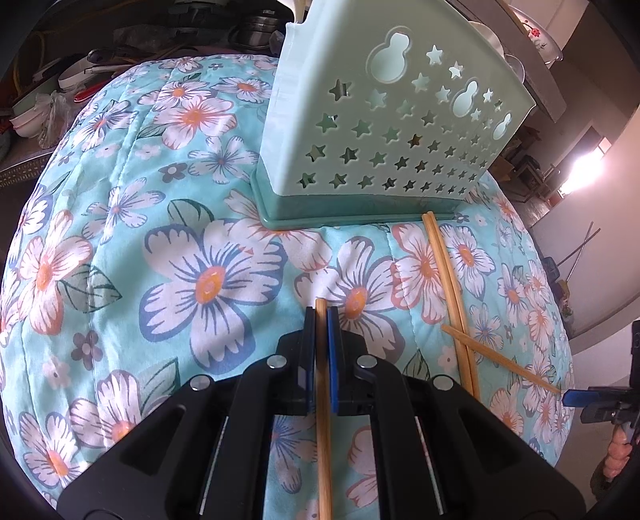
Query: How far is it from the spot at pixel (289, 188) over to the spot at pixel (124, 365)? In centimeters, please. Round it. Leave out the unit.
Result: 12
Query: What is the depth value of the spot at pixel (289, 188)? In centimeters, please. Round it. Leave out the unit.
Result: 12
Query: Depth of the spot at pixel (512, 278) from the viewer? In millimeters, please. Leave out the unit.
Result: 196
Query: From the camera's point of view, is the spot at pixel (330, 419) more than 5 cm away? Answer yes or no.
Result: Yes
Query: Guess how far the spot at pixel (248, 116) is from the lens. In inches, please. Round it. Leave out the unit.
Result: 7
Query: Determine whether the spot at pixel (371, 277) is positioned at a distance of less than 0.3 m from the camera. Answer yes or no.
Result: Yes
